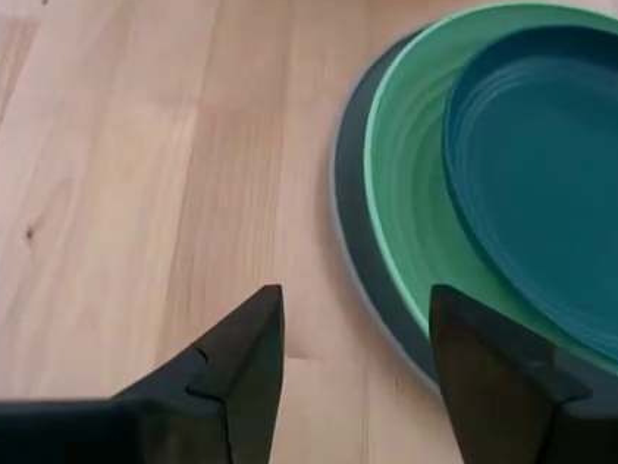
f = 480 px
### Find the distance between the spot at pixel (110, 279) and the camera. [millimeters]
214

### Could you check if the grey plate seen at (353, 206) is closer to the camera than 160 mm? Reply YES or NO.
NO

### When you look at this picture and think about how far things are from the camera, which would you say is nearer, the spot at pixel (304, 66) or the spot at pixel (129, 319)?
spot at pixel (129, 319)

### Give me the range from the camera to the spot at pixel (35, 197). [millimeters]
224

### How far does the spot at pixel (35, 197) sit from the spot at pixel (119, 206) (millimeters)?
38

